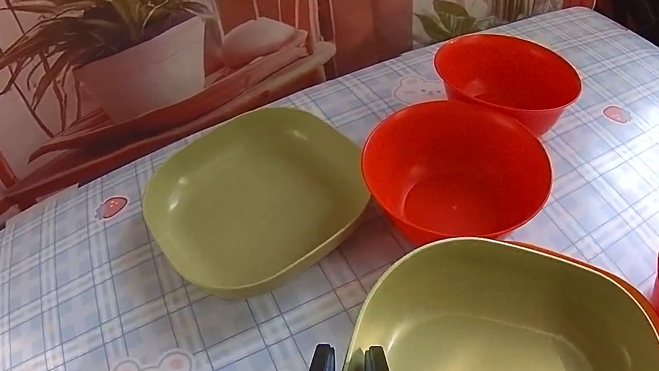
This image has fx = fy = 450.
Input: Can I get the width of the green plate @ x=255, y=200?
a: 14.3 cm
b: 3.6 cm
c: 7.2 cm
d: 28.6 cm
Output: a
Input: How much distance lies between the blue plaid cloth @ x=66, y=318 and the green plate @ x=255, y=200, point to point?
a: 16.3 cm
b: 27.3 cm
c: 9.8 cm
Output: a
